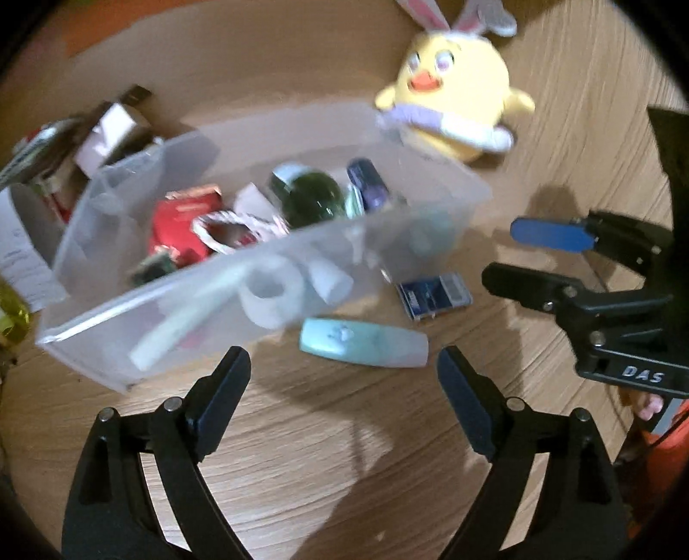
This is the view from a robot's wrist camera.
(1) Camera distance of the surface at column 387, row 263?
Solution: 0.151 m
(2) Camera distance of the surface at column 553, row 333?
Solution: 0.163 m
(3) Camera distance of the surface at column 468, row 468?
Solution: 0.108 m
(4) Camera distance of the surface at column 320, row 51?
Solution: 0.237 m
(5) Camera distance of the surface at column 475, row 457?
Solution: 0.112 m
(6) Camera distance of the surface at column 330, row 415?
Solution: 0.128 m
